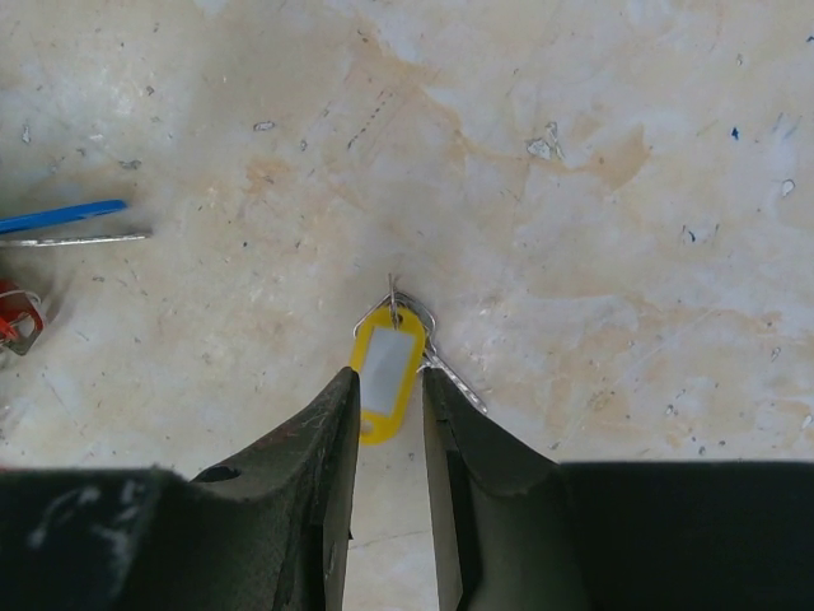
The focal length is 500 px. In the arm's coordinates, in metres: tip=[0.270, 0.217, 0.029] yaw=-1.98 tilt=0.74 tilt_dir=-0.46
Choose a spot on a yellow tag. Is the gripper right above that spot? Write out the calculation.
Yellow tag: at (386, 357)
Going straight down, the gripper lands at: (392, 364)
Gap right in the picture ≈ -0.003 m
Gap up in the picture ≈ 0.002 m
Picture right, in the arm's axes = (cos(yaw), sin(yaw)) = (cos(-1.98), sin(-1.98)) = (-0.398, -0.917)
Picture up, in the arm's axes = (-sin(yaw), cos(yaw)) = (0.917, -0.398)
Move = gap right × picture right + gap up × picture up = -0.003 × (-0.398, -0.917) + 0.002 × (0.917, -0.398) = (0.003, 0.002) m
New position = tip + move = (0.270, 0.217) + (0.003, 0.002) = (0.273, 0.219) m
Length of the move = √(0.003² + 0.002²) = 0.004 m
Lined up (within 0.02 m)? 0.004 < 0.02, so yes
